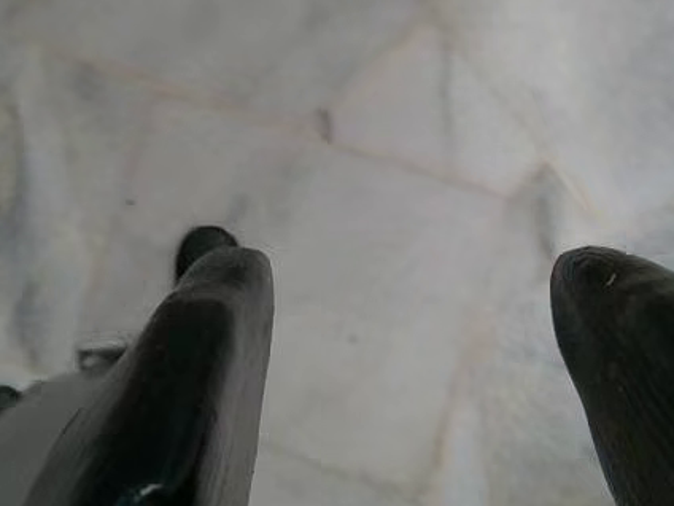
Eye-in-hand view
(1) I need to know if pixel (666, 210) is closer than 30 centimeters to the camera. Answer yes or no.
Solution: no
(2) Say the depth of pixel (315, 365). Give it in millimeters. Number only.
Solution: 681
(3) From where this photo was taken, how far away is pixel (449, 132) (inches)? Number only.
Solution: 26.9
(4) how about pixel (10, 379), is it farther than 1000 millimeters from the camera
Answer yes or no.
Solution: no
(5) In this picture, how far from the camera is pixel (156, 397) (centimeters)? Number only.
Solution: 6.1
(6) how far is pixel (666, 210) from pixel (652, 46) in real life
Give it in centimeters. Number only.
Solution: 17.9
